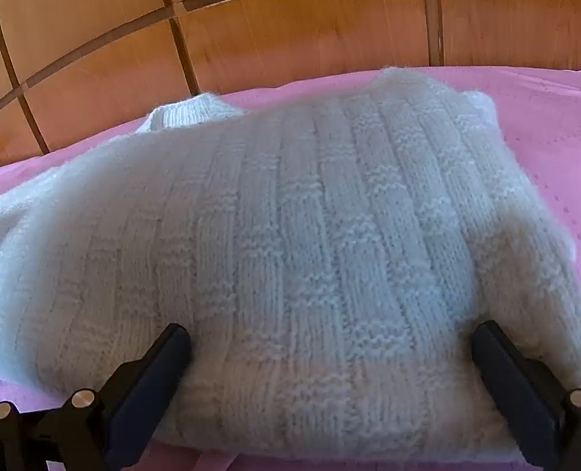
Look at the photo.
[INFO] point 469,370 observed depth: 8.7 cm.
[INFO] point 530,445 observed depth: 5.5 cm.
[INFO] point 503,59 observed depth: 41.5 cm.
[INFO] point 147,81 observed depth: 48.9 cm.
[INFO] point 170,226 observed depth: 13.3 cm.
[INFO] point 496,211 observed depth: 10.3 cm.
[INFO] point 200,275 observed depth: 12.1 cm.
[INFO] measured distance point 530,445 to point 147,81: 60.6 cm.
